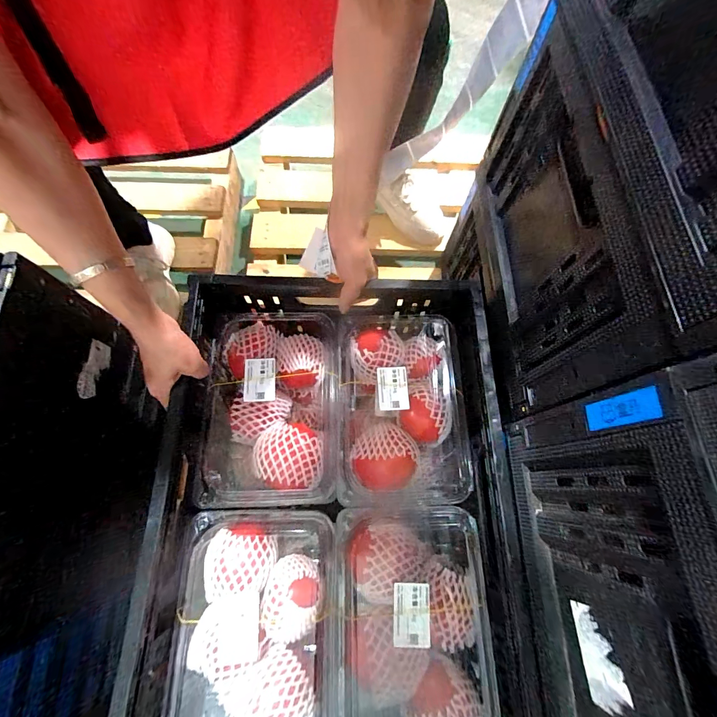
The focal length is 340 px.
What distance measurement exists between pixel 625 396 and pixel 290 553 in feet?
1.25

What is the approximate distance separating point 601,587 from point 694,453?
0.498 feet

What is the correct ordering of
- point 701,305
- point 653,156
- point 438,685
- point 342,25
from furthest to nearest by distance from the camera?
1. point 438,685
2. point 342,25
3. point 653,156
4. point 701,305

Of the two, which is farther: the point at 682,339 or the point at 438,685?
the point at 438,685

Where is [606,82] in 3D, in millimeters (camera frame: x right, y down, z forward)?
(197, -220, 271)

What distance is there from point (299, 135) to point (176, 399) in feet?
2.85

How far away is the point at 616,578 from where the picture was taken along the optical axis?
0.25 m

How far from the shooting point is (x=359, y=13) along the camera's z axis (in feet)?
0.97

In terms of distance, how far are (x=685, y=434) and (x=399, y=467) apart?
1.004 ft

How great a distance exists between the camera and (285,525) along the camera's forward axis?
1.384 ft

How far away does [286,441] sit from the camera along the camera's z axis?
0.44 metres

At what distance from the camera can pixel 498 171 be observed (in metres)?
0.47

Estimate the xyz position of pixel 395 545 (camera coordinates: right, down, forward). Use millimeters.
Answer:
(44, 225, 404)

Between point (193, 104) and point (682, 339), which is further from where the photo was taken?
point (193, 104)

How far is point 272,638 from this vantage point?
0.36 metres

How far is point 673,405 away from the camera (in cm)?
19.5

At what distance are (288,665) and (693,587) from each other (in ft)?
1.20

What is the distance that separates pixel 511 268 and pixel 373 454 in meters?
0.30

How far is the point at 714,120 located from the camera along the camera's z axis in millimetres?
195

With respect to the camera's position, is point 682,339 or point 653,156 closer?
point 682,339

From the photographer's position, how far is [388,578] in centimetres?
39.1

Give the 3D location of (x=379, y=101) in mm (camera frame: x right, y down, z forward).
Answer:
(20, -247, 332)

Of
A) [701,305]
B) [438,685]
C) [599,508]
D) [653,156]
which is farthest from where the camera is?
[438,685]
